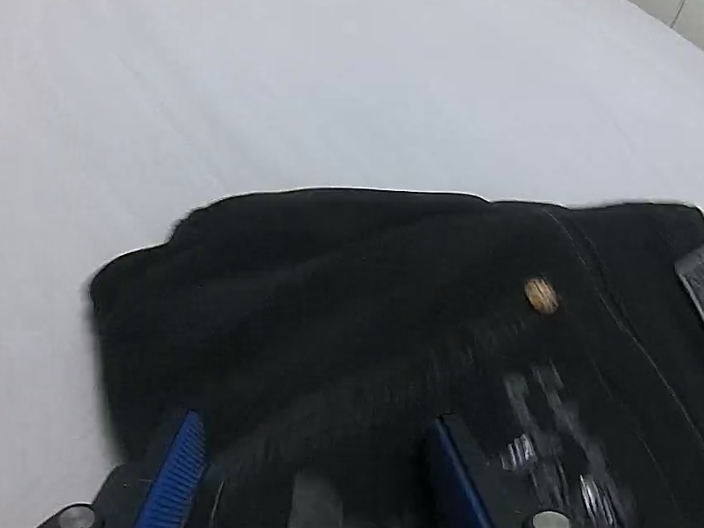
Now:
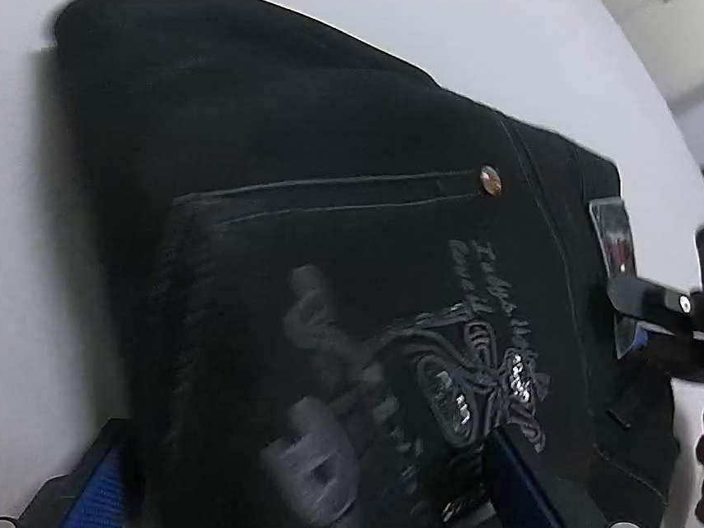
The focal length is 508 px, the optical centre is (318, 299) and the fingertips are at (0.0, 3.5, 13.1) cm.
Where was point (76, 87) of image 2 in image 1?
[107, 362]
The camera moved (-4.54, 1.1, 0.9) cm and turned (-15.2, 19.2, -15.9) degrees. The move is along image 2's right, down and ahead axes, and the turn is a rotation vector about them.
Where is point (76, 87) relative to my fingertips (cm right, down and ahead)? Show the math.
Match in image 1: (107, 362)
Lens distortion: too large to triangulate
Estimated depth ≈ 12.0 cm
Right of the camera ≈ -6.7 cm
Down from the camera ≈ -5.9 cm
From the fingertips = (right, down, depth) − fingertips = (-6.7, -5.9, 12.0) − (0.0, 3.5, 13.1) = (-6.7, -9.4, -1.1) cm
If I closed now, would that point be between the fingertips? no
